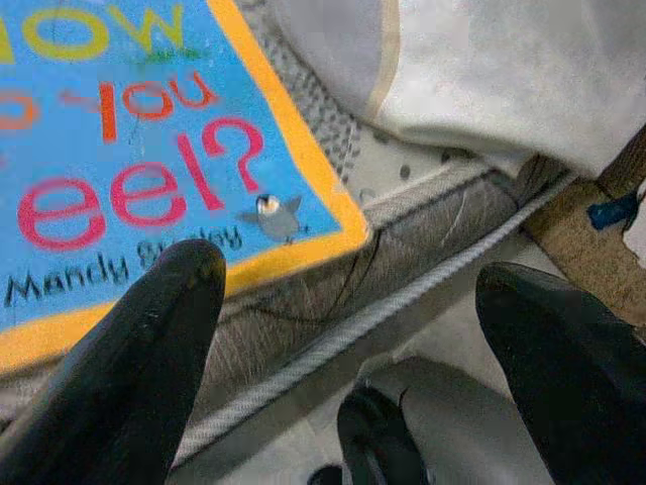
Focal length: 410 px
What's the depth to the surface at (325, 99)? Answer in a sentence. The scene depth at the surface at (325, 99) is 182 mm.
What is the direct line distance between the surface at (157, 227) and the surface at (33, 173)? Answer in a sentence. The surface at (157, 227) and the surface at (33, 173) sit about 43 mm from each other.
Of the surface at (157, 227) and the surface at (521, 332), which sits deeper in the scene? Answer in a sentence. Ranking the surface at (157, 227) and the surface at (521, 332) by depth, the farther comes out as the surface at (157, 227).
